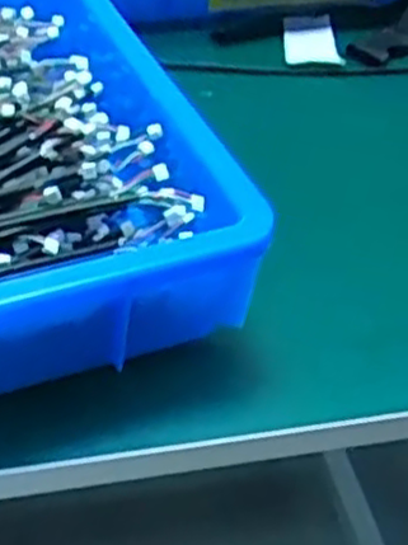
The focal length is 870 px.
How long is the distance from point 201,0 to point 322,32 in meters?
0.090

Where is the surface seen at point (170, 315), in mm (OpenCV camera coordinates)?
(-15, 19, 385)

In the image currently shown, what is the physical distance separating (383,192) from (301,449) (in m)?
0.272

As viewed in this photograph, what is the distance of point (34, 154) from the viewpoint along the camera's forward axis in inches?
15.02

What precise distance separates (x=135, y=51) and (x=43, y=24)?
8.3 cm

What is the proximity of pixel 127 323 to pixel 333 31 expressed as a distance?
1.147 ft

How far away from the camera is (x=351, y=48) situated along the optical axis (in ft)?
2.019

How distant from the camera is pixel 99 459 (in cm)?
36.6

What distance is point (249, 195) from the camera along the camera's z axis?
37.4cm

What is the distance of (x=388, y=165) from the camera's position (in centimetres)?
60.2

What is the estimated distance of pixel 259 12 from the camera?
63.7cm

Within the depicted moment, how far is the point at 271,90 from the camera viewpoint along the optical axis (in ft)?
1.946

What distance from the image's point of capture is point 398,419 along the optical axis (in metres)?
0.399

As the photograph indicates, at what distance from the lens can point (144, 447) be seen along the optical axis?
37.0 centimetres

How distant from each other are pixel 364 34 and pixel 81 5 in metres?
0.224

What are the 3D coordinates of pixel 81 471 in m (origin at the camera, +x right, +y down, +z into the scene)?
(-0.052, 0.085, 0.368)

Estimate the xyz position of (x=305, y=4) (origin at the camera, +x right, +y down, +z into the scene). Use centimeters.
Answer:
(7.3, -19.4, 64.2)
